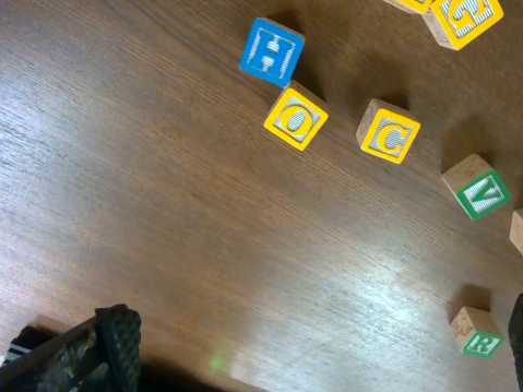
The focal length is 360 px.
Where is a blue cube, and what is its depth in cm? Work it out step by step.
Location: (275, 43)
Endpoints: (261, 77), (283, 26)
Size in the image = √((283 - 261)² + (77 - 26)²) = 56 px
True size ≈ 3.1 cm
Distance from the camera = focal length · true size / size in the image = 360 · 3.1 / 56 = 19.9 cm
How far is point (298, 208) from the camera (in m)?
0.286
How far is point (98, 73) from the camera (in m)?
0.237
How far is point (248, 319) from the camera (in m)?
0.346
